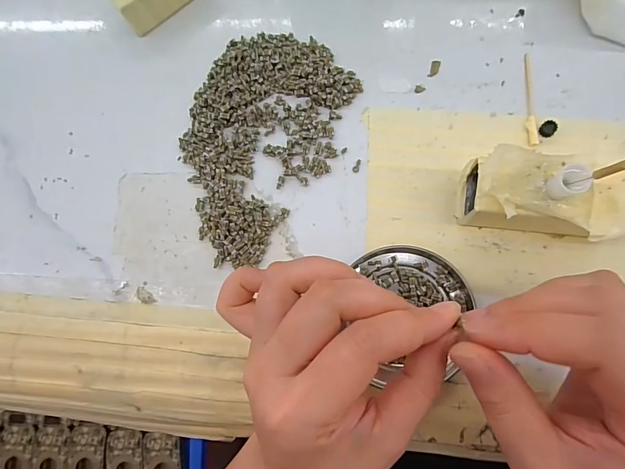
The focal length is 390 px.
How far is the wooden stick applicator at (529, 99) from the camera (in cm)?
23.4
